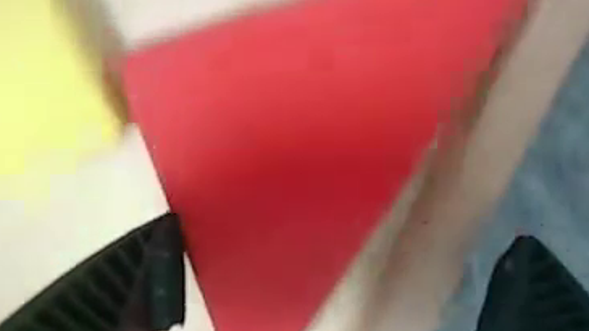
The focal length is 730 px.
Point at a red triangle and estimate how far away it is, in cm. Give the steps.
Pixel: (286, 118)
Edges: (199, 29), (410, 173)
Size in the image = √((410 - 199)² + (173 - 29)²) = 255 px
Actual size ≈ 4.3 cm
Depth = focal length · actual size / size in the image = 730 · 4.3 / 255 = 12.3 cm
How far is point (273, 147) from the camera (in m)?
0.122
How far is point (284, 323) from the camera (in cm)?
13.4
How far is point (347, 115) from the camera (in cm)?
12.0
